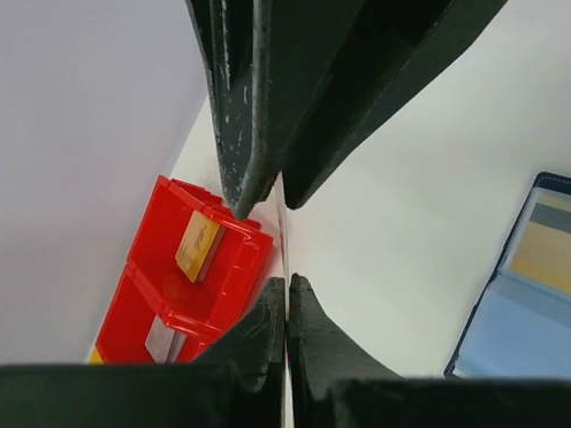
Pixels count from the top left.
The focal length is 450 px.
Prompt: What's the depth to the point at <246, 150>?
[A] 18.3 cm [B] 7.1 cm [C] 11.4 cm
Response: [C]

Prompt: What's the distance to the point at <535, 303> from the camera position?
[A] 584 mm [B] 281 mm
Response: [B]

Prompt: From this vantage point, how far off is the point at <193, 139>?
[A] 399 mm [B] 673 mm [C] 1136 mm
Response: [B]

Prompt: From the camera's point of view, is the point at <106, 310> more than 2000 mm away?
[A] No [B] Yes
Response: [A]

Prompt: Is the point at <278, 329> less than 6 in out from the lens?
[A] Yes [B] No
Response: [A]

